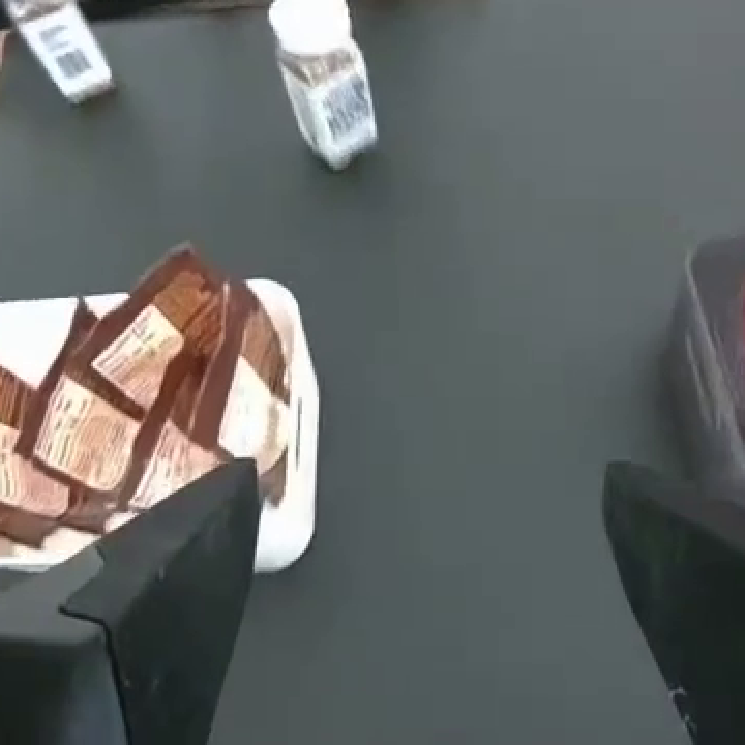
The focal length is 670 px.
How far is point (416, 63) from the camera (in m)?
0.52
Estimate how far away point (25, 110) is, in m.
0.56
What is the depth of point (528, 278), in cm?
42.2
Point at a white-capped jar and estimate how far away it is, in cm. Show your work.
Pixel: (321, 65)
Edge pixels: (289, 90), (364, 67)
Span in the image = √((364 − 289)² + (90 − 67)²) = 78 px
Physical span ≈ 5.0 cm
Depth = focal length × physical span / span in the image = 670 × 5.0 / 78 = 42.9 cm
